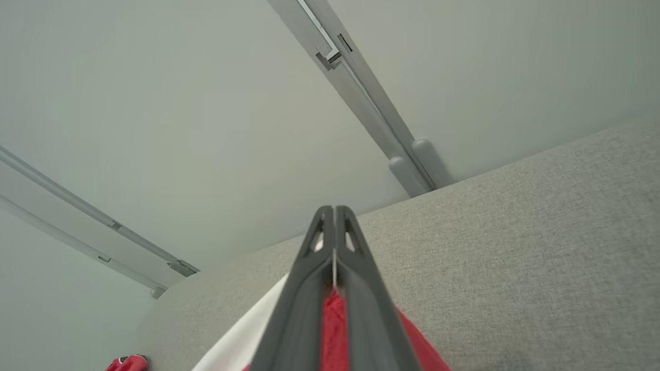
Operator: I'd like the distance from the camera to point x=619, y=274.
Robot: 158 millimetres.
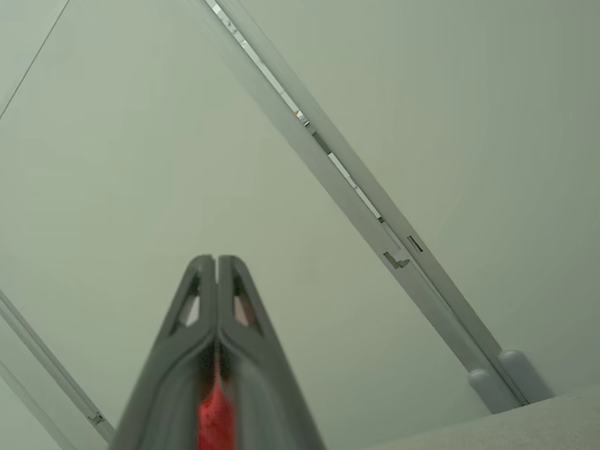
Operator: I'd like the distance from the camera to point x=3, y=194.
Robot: 889 millimetres.
